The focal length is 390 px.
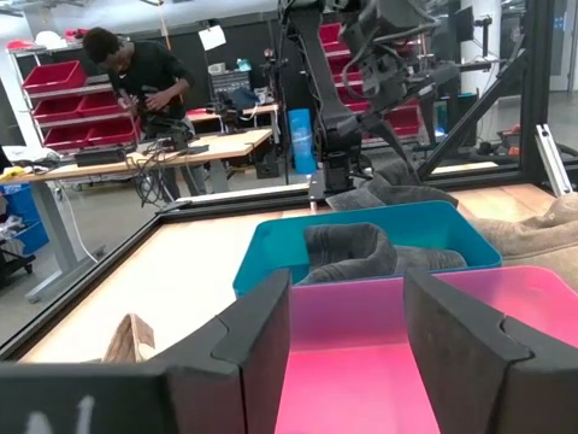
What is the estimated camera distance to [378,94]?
53.3 centimetres

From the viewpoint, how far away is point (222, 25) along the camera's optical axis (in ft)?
15.86

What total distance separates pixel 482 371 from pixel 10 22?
6.17 m

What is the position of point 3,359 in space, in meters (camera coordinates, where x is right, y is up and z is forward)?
(-0.311, -0.156, 0.439)

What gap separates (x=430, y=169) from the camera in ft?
2.45

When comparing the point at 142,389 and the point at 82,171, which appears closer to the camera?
the point at 142,389

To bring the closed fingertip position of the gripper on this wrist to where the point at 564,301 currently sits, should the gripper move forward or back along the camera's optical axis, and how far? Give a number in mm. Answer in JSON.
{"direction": "forward", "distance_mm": 160}

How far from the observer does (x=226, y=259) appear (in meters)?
0.62

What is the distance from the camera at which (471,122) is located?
0.70 m

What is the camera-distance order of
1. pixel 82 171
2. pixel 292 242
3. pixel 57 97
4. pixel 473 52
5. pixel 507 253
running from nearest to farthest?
1. pixel 507 253
2. pixel 292 242
3. pixel 82 171
4. pixel 473 52
5. pixel 57 97

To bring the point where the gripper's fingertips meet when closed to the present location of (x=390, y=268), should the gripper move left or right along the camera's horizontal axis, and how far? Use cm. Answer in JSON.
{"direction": "right", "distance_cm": 9.1}

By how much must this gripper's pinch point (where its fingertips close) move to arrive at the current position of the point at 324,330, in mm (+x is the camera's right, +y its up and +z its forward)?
(17, -89, 262)

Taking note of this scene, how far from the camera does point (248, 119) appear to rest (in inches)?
142.14

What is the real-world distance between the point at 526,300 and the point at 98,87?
203.74 inches

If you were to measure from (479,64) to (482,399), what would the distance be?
13.061ft

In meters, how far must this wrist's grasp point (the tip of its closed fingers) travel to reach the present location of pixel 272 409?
0.04

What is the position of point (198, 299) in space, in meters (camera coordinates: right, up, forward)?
(-0.117, -0.107, 0.513)

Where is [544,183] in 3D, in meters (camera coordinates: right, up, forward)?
(0.479, 0.062, 0.696)

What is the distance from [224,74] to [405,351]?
4.91 metres

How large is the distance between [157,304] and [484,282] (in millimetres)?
399

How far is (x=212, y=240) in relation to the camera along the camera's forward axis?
70.8cm

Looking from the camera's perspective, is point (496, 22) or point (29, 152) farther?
point (496, 22)

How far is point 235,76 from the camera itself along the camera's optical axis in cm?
479.2

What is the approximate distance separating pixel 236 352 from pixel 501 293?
315mm

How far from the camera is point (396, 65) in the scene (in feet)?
1.67

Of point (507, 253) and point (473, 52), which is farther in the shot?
point (473, 52)

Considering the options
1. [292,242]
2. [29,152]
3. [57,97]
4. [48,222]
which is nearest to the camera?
[292,242]
